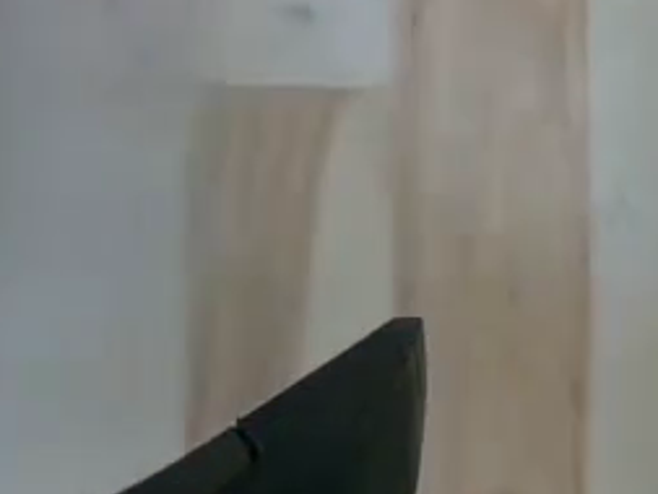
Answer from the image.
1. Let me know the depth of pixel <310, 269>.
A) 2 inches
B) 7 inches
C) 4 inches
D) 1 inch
B
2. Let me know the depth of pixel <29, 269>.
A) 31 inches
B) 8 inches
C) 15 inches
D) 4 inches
B
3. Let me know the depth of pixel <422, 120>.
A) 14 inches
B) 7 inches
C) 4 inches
B
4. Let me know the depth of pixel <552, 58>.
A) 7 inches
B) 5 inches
A
